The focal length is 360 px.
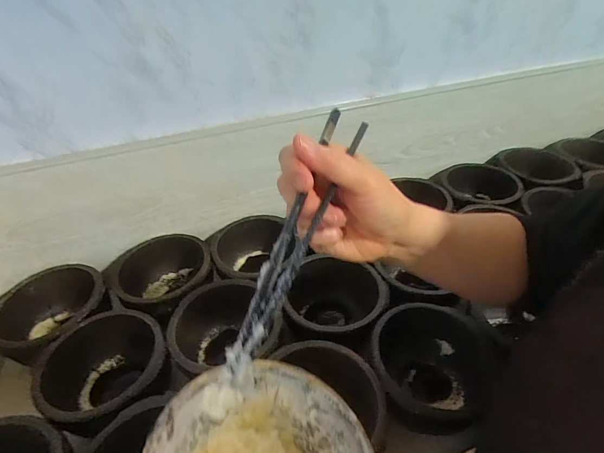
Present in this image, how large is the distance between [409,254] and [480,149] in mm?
567

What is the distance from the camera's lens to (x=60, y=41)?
41.3 centimetres

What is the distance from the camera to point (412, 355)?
49.3 cm

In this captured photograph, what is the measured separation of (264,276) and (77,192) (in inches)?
16.94

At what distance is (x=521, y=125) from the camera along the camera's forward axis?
0.77 m

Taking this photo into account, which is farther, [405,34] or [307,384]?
[405,34]

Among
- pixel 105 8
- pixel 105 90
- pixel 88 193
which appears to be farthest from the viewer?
pixel 88 193

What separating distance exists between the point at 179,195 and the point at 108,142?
12.5cm

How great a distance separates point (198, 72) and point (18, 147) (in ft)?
0.83

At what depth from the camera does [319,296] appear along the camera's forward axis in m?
0.56

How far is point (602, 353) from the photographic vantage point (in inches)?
8.96

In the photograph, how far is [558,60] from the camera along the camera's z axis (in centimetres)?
69.8

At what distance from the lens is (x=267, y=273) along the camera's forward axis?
217 millimetres

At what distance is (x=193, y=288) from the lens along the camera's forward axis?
1.696 ft

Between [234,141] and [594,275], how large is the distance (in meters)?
0.47

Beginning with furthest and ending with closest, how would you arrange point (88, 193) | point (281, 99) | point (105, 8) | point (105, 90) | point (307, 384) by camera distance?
1. point (281, 99)
2. point (88, 193)
3. point (105, 90)
4. point (105, 8)
5. point (307, 384)

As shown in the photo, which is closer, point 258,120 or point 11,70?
point 11,70

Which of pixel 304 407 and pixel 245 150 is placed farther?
pixel 245 150

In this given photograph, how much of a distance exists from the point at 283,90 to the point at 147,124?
0.21 m

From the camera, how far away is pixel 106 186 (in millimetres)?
521

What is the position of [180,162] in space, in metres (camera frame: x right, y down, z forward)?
(-0.185, -0.097, 0.540)

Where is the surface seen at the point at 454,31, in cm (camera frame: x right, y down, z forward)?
(25.5, -32.6, 59.6)

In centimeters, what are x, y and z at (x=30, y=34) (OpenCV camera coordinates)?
(-30.5, -21.6, 39.9)
